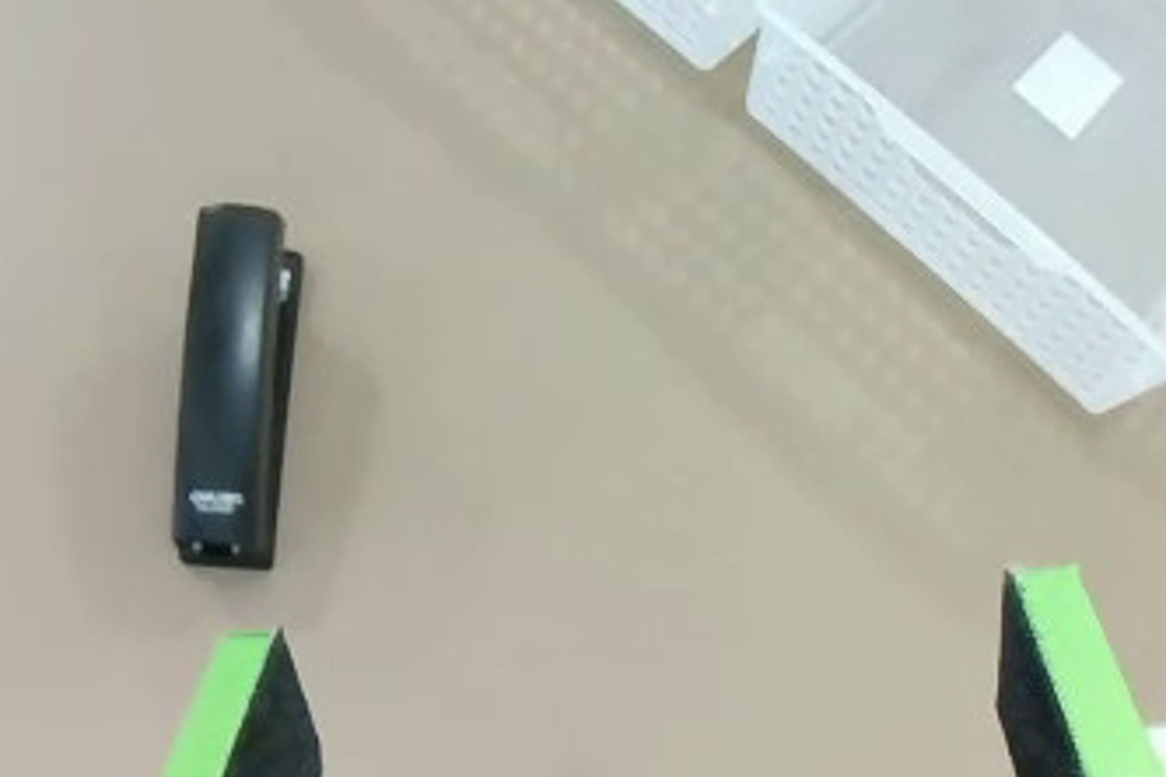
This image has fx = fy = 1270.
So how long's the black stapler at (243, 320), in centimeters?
11.9 centimeters.
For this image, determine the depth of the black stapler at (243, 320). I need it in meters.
0.402 meters.
